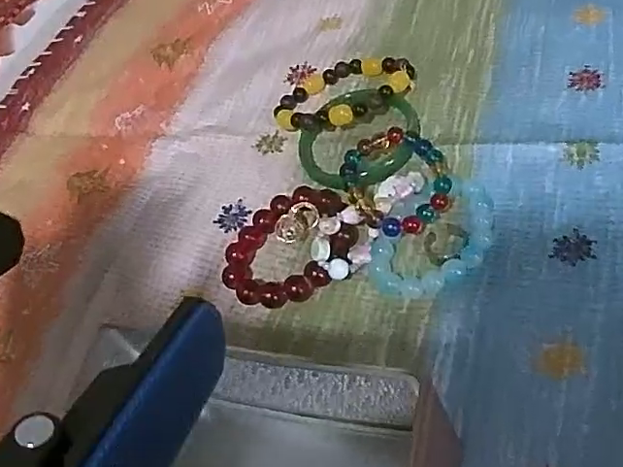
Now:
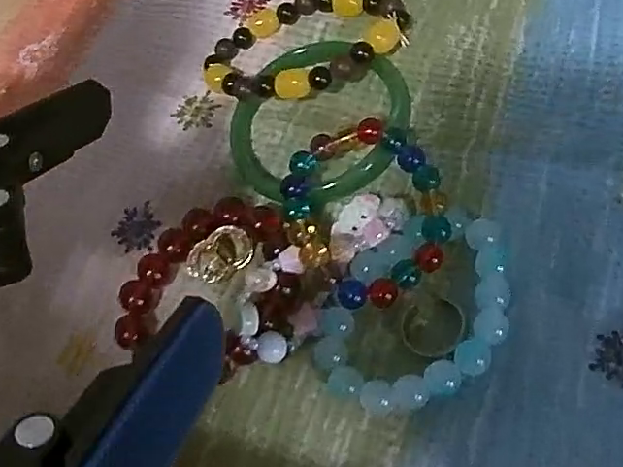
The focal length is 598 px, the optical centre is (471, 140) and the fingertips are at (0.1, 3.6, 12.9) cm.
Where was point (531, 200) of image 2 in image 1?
[502, 167]
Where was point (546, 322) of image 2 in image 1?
[519, 234]
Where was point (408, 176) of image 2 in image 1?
[422, 158]
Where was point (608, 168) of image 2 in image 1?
[551, 142]
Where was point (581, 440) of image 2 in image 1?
[548, 299]
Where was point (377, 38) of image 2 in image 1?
[394, 83]
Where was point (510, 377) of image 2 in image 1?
[497, 266]
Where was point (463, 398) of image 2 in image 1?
[468, 281]
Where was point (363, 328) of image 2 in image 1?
[400, 249]
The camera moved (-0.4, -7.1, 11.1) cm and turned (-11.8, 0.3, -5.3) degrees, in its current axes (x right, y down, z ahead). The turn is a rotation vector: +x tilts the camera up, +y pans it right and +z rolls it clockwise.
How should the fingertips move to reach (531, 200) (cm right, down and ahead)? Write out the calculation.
In image 1: (502, 167)
Lens distortion: small
Without the rotation = (502, 167) rotated by (11.8, -0.3, 5.3) degrees = (502, 46)
Disparity in y = 46 − 200 = -154 px
Pixels from centre = 46 − 140 = -94 px
Depth = (focal length × move down − pixels from centre × move ahead) ÷ disparity = (598 × (-7.1) − (-94) × 11.1) ÷ (-154) = (-4245.8 − (-1043.4)) ÷ (-154) = -3202.4 ÷ (-154) = 20.8 cm
Right of the camera = (x − centre x) × depth ÷ focal length = (531 − 471) × 20.8 ÷ 598 = 2.1 cm
Down from the camera = (y − centre y) × depth ÷ focal length = (200 − 140) × 20.8 ÷ 598 = 2.1 cm
From the fingertips = (right, down, depth) − fingertips = (2.1, 2.1, 20.8) − (0.1, 3.6, 12.9) = (2.0, -1.5, 7.9) cm
If I closed now, would that point be between the fingertips? no
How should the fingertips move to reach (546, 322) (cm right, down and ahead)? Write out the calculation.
In image 1: (519, 234)
Lens distortion: small
Without the rotation = (519, 234) rotated by (11.8, -0.3, 5.3) degrees = (512, 114)
Disparity in y = 114 − 322 = -208 px
Pixels from centre = 114 − 140 = -26 px
Depth = (focal length × move down − pixels from centre × move ahead) ÷ disparity = (598 × (-7.1) − (-26) × 11.1) ÷ (-208) = (-4245.8 − (-288.6)) ÷ (-208) = -3957.2 ÷ (-208) = 19.0 cm
Right of the camera ≈ 2.5 cm
Down from the camera ≈ 6.0 cm
From the fingertips = (right, down, depth) − fingertips = (2.5, 6.0, 19.0) − (0.1, 3.6, 12.9) = (2.4, 2.4, 6.1) cm
If I closed now, would that point be between the fingertips? no
